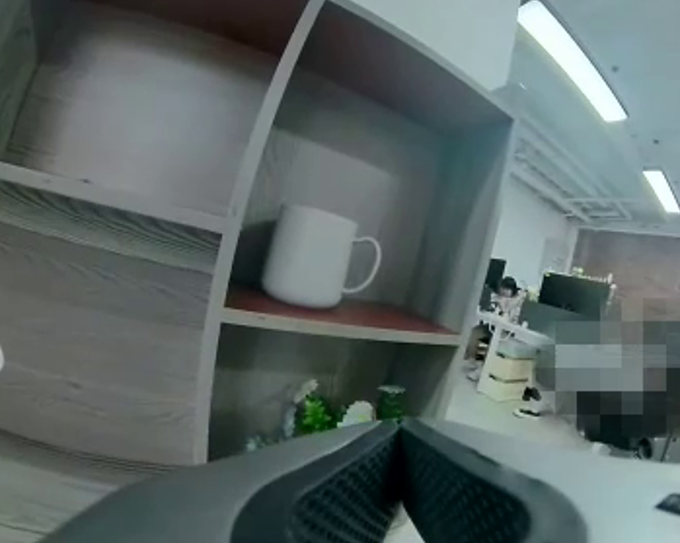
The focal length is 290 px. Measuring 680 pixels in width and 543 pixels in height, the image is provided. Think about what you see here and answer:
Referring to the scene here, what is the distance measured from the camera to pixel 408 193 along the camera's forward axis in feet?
1.338

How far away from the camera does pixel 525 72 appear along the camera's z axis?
1873mm

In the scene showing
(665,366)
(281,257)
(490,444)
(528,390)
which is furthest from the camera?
(528,390)

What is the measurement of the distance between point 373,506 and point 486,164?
0.370 m

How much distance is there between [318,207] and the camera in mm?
374

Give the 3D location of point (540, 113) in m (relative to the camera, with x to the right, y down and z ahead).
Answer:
(1.966, -1.644, 2.297)

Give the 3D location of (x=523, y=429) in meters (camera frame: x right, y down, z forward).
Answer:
(1.451, 1.347, 1.948)

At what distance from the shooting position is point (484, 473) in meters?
0.056

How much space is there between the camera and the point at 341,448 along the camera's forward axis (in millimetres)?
83

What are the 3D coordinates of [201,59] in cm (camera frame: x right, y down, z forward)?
(-17.4, -24.4, 29.9)

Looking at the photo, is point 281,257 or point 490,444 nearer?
point 490,444

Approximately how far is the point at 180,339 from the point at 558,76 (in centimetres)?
293.5

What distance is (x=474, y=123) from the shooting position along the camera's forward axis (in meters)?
0.330

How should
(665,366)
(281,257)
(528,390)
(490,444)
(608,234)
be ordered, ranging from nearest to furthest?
1. (490,444)
2. (665,366)
3. (281,257)
4. (528,390)
5. (608,234)

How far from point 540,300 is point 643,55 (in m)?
2.182

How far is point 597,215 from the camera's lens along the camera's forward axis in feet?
11.832

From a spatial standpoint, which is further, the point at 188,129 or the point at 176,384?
the point at 176,384

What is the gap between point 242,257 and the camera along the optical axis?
0.355m

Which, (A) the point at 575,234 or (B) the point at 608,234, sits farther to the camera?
(A) the point at 575,234

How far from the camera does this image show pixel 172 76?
0.295 metres

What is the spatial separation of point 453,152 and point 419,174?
6.0cm

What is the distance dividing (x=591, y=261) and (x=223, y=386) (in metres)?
5.881

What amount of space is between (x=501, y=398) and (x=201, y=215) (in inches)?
120.98
